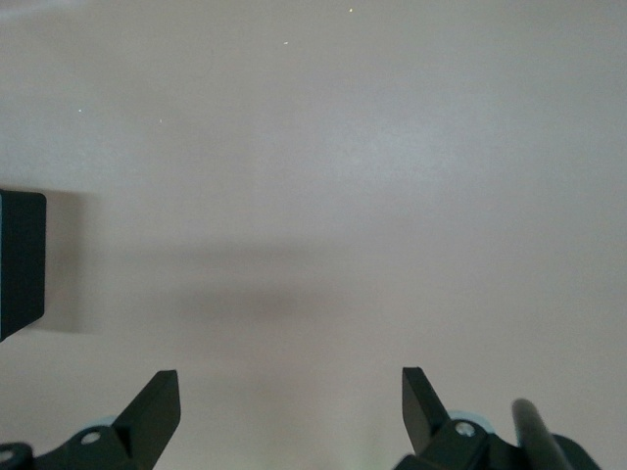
**Question:** Calculate the distance from the box seen at (20, 259) to the point at (284, 207).
**Answer:** Around 42.2 centimeters.

**Question:** Of the box seen at (20, 259) and the point at (511, 448), is the latter farther from the camera?
**Answer:** Nope.

**Question:** Estimate how far from the lens the point at (180, 329) is.
**Answer:** Looks like 67.3 centimeters.

**Question:** Given the point at (150, 446) and the point at (222, 328), return the one closer to the camera.
**Answer:** The point at (150, 446), I think.

